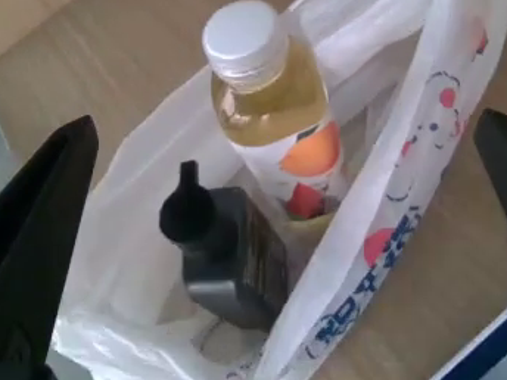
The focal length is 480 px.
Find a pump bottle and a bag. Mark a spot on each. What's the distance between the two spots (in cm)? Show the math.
Pump bottle: pixel (223, 252), depth ≈ 24.9 cm
Bag: pixel (408, 208), depth ≈ 27.6 cm
Gap across the image ≈ 10.7 cm
Depth gap = 27.6 - 24.9 = 2.7 cm
Straight-line distance = sqrt(gap across the image^2 + depth gap^2) = sqrt(10.7^2 + 2.7^2) = 11.0 cm
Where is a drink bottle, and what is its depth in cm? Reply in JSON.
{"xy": [268, 97], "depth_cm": 23.9}
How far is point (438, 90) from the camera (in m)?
0.266
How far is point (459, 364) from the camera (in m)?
0.230
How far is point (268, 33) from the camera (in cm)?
21.8
